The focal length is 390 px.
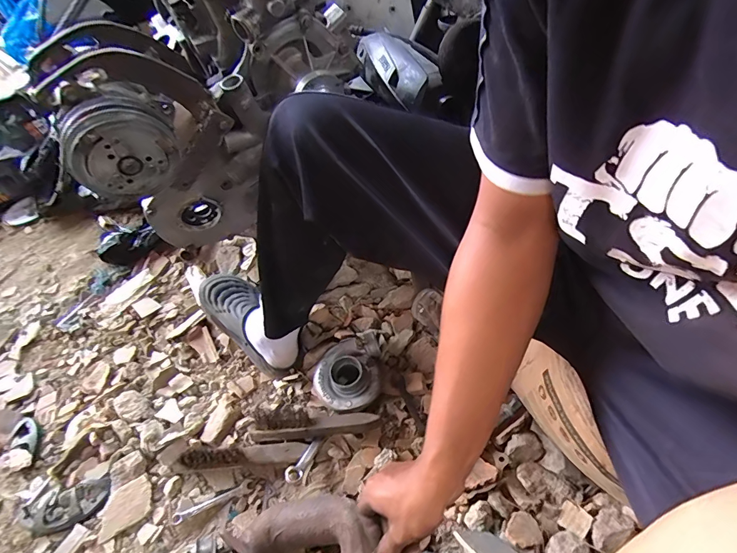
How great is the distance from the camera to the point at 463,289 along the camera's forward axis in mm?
360

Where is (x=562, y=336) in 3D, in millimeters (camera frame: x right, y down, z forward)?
(202, 63, 410)

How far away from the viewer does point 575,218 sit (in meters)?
0.280

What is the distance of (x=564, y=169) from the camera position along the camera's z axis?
261mm

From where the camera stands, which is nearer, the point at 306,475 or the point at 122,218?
the point at 306,475

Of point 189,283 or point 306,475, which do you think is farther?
point 189,283

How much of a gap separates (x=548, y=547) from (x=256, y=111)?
74.2cm

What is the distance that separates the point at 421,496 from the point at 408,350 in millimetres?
406

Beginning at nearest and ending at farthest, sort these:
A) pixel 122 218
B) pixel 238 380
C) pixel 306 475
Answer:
pixel 306 475, pixel 238 380, pixel 122 218

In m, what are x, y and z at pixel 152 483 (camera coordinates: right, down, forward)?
(-0.364, 0.349, 0.662)

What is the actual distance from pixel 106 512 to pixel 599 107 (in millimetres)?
834

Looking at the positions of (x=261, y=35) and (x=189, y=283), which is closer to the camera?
(x=261, y=35)

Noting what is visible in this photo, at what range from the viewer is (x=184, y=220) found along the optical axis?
0.733 meters

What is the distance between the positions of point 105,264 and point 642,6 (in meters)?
1.131

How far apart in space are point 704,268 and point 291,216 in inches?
16.42

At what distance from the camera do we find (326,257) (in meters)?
0.561

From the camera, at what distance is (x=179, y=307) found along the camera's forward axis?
0.922 m

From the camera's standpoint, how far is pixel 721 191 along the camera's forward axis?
0.186m

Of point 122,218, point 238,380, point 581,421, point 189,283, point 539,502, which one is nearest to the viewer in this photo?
point 581,421

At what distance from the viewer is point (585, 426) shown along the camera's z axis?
1.540 feet

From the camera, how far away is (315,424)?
0.676 metres

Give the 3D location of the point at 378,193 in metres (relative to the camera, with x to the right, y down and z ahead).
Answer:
(0.011, -0.097, 0.460)

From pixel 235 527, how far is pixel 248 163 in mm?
580
